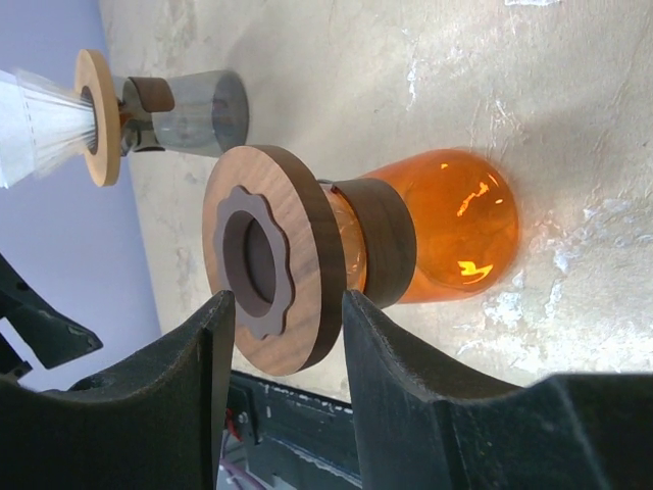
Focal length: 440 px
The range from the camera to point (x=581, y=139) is 22 centimeters.
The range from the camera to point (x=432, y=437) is 6 centimeters.
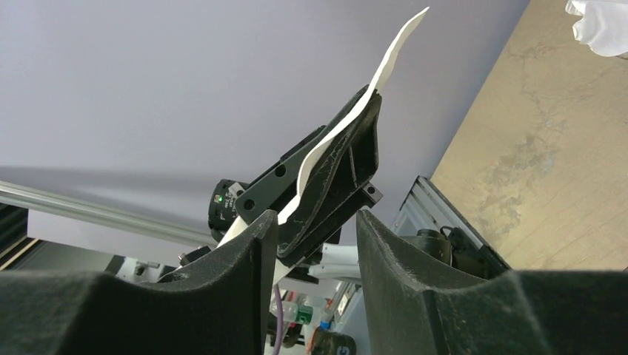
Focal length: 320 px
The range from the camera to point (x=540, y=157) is 46 centimeters.
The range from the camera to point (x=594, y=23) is 20 centimeters.
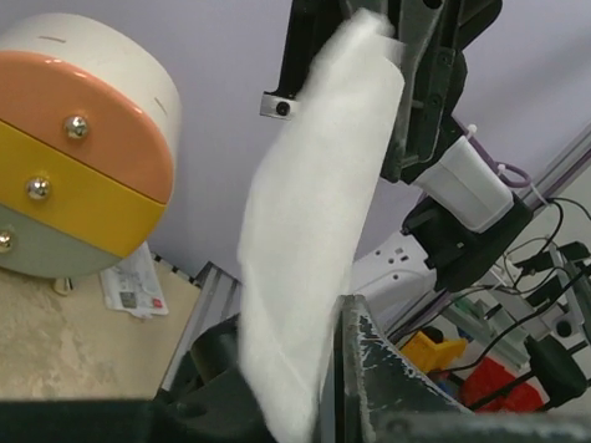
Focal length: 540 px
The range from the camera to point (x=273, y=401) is 8 centimeters.
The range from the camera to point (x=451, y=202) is 47 centimeters.
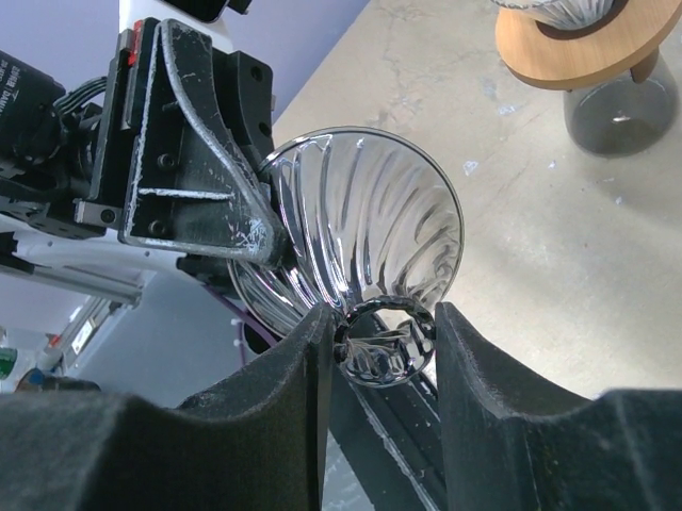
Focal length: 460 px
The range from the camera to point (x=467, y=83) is 51 centimeters.
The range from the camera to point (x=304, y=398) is 9 centimeters.
